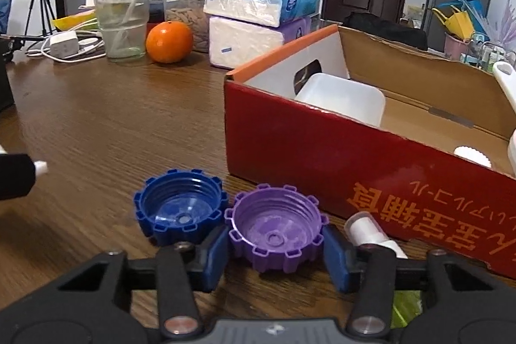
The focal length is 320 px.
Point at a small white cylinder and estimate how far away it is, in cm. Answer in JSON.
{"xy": [369, 232], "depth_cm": 15.8}
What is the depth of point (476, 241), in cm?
15.5
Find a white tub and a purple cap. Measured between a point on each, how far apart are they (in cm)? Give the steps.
White tub: at (339, 100), depth ≈ 20.9 cm
Purple cap: at (275, 232), depth ≈ 15.3 cm
Difference in the image plane ≈ 8.6 cm
Depth difference = 20.9 - 15.3 = 5.6 cm
Straight-line distance = sqrt(difference in the image plane^2 + depth difference^2) = sqrt(8.6^2 + 5.6^2) = 10.3 cm
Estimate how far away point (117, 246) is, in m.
0.161
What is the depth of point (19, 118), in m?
0.265
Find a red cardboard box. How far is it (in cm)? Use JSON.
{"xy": [425, 190], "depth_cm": 15.5}
